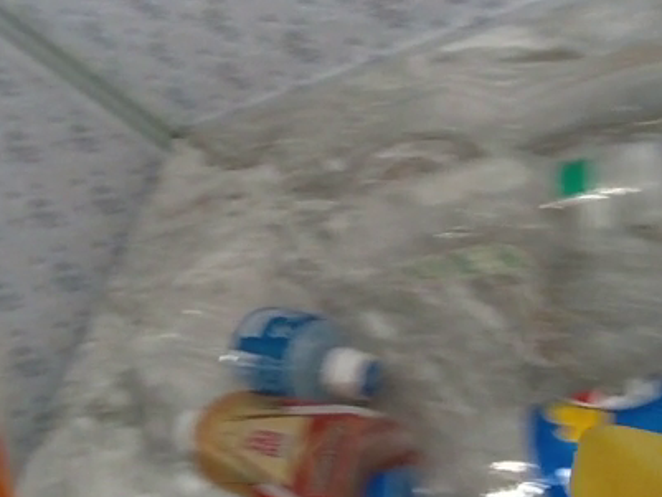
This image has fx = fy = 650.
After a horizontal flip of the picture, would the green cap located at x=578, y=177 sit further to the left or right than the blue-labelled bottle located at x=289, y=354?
left
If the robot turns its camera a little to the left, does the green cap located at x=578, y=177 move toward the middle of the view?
no
